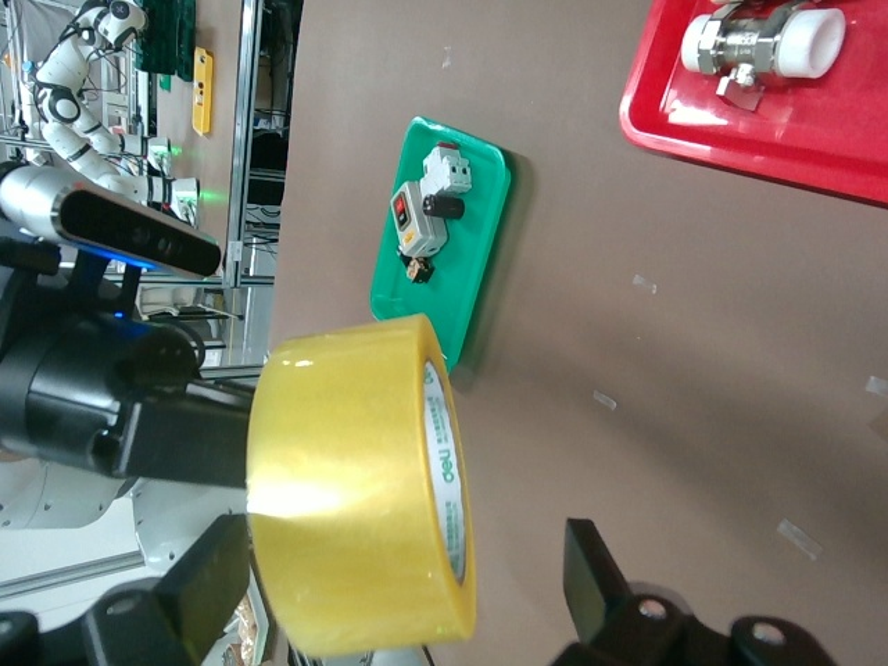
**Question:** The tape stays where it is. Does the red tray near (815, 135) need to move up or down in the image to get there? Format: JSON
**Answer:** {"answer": "down"}

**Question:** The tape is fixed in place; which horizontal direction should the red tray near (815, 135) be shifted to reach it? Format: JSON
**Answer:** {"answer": "left"}

